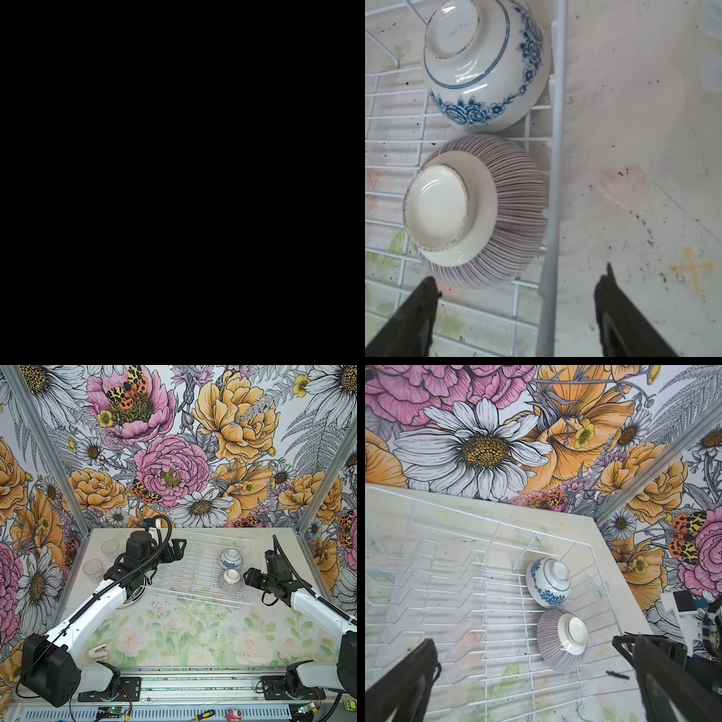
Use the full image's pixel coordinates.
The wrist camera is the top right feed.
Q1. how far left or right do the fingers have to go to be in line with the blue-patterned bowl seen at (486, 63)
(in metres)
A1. Left 0.018 metres.

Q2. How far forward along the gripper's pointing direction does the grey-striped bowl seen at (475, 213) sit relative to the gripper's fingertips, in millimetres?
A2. 56 millimetres.

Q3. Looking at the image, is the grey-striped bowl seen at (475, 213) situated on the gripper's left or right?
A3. Left.

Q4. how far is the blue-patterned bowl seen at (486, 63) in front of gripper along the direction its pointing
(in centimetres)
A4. 11.7 centimetres.

